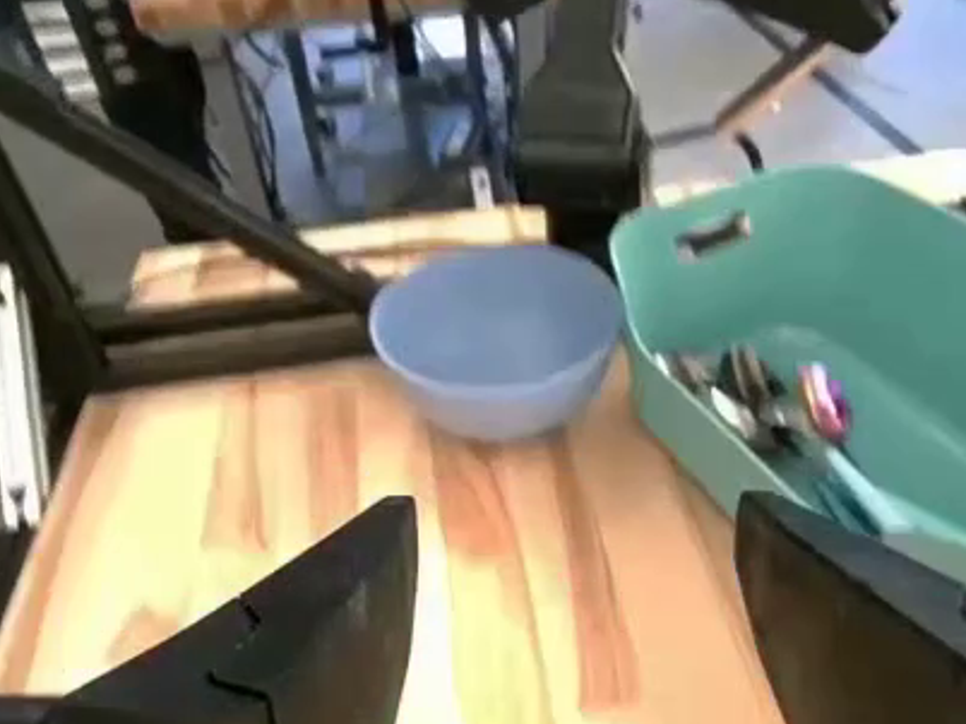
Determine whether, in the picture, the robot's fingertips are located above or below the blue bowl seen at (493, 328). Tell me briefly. In the picture, the robot's fingertips are below the blue bowl seen at (493, 328).
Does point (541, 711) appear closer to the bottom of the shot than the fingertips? Yes.
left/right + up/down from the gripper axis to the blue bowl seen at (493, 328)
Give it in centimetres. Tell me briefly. Move 2.9 cm to the left and 8.2 cm down.
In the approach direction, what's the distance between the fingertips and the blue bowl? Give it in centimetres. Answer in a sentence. The approach depth from the fingertips to the blue bowl is about 41.1 cm.
